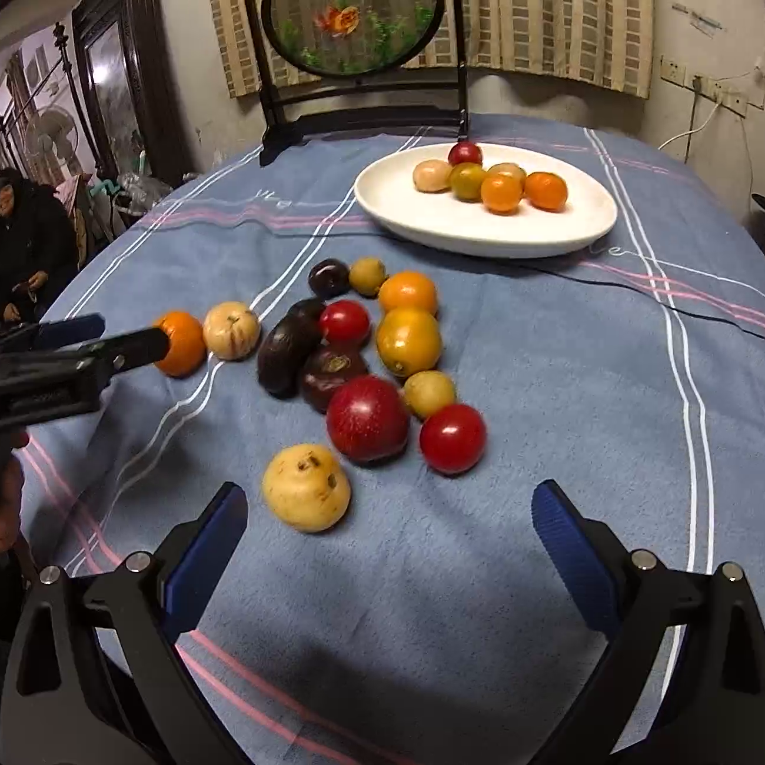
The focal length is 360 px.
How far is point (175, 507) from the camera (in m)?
0.163
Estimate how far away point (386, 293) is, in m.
0.220
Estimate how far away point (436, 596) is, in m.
0.132
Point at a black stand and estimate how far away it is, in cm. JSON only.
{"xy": [283, 133], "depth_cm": 52.8}
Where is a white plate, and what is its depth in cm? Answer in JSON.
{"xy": [529, 226], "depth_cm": 29.0}
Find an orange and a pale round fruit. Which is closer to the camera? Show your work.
Orange: at (185, 333), depth ~ 21.6 cm
Pale round fruit: at (306, 489), depth ~ 14.1 cm
Depths: 14.1 < 21.6
Closer to the camera: pale round fruit
